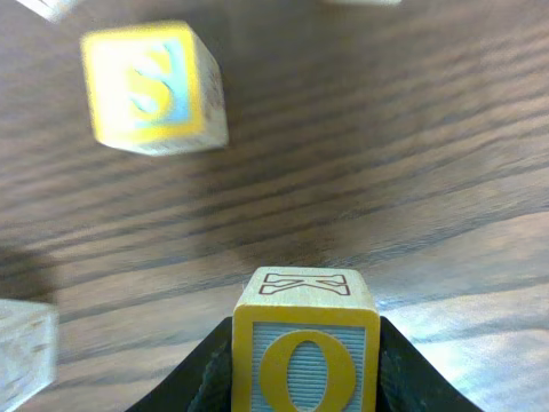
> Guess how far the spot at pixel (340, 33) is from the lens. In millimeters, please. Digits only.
127
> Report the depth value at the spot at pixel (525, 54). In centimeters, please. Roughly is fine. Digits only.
12
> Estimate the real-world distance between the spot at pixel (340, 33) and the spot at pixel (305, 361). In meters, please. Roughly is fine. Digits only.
0.11
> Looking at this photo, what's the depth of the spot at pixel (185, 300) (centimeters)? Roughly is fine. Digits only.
14
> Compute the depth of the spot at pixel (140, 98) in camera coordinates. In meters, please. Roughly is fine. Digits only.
0.10
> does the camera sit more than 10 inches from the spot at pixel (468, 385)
no
